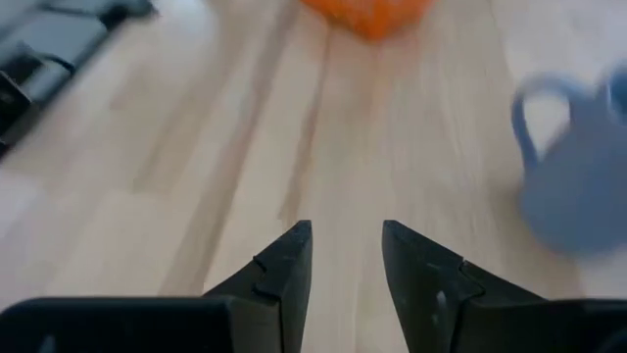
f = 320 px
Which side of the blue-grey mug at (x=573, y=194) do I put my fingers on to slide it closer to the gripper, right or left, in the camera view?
Right

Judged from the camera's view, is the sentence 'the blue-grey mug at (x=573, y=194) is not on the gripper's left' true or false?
True

